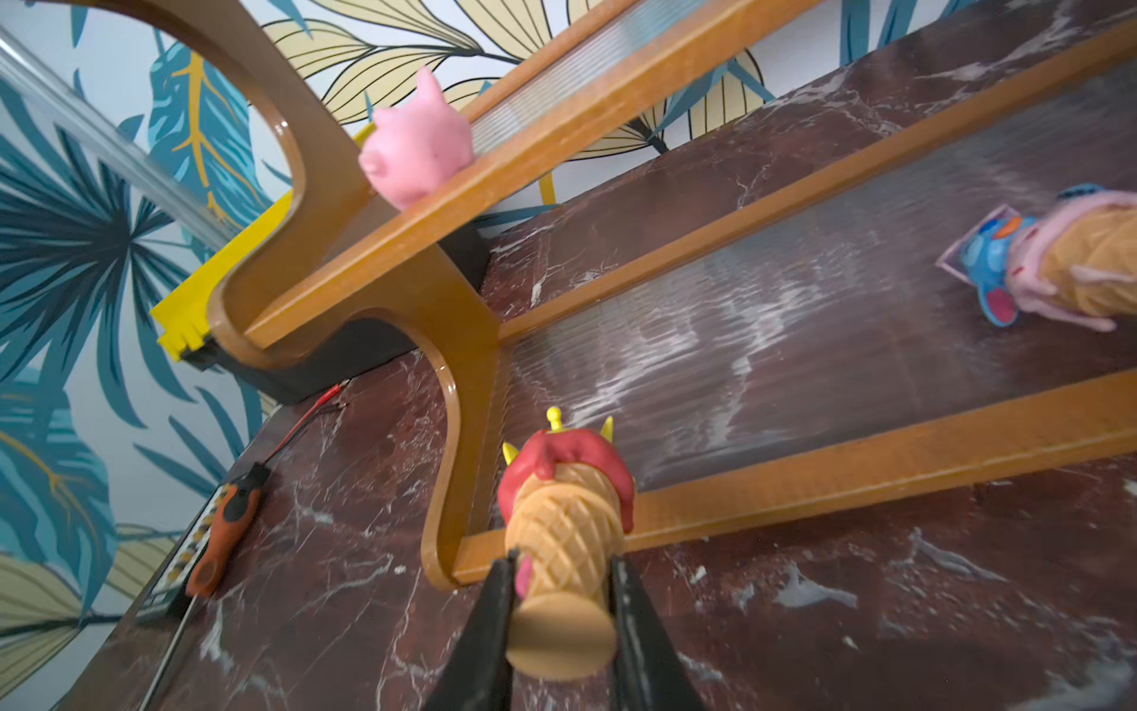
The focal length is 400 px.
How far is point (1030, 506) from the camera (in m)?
0.132
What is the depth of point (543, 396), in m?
0.287
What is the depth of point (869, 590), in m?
0.139
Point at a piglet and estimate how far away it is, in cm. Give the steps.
Location: (420, 144)
Edge pixels: (366, 176), (454, 109)
Span in pixels = √((454 − 366)² + (176 − 109)²) = 111 px
Real span ≈ 3.8 cm
Depth = focal length × real span ÷ span in pixels = 400 × 3.8 ÷ 111 = 13.7 cm
